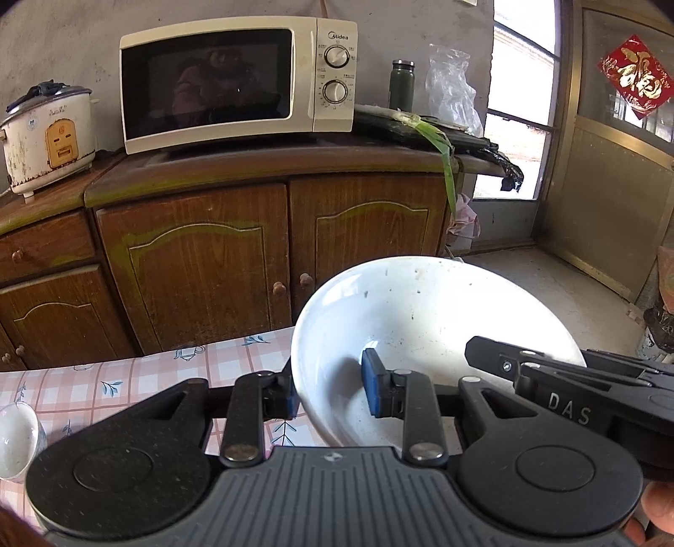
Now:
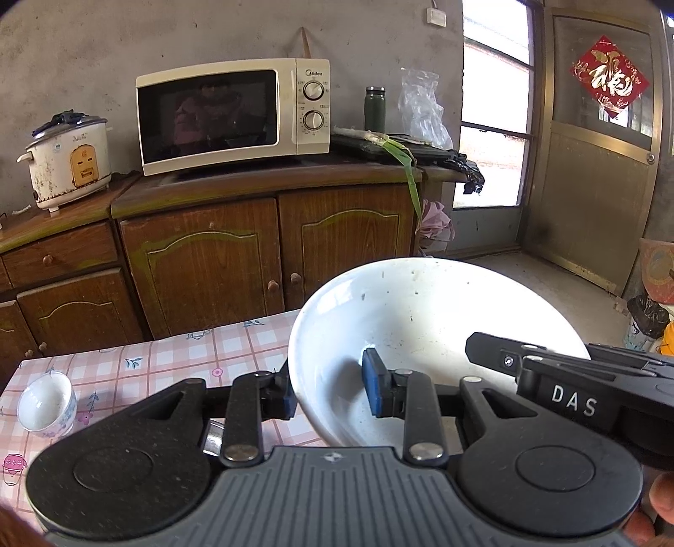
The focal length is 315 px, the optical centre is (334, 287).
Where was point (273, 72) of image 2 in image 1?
[288, 31]
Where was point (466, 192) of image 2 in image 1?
[504, 188]
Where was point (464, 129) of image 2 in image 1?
[488, 116]
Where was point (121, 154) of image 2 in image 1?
[110, 129]
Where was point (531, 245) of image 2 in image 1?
[546, 242]
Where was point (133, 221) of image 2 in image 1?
[112, 209]
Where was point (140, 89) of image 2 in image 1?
[124, 51]
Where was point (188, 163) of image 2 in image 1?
[181, 139]
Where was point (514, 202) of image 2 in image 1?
[531, 196]
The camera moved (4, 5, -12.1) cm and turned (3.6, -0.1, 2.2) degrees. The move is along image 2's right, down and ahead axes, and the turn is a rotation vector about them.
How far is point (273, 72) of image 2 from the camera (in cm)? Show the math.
In image 1: (288, 31)
Lens distortion: too large to triangulate
Estimated depth ≈ 58.7 cm
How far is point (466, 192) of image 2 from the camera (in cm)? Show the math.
In image 1: (504, 188)
Lens distortion: too large to triangulate
Estimated depth ≈ 80.3 cm
